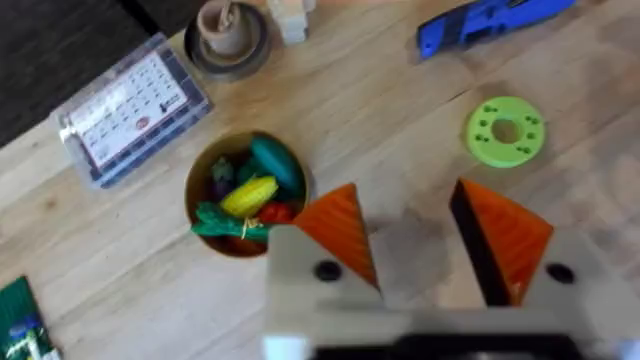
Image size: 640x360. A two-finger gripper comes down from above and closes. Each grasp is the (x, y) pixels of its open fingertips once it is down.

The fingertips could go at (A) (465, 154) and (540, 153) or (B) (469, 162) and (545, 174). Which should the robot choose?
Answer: A

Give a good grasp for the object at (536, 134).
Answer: [[462, 144], [536, 157]]

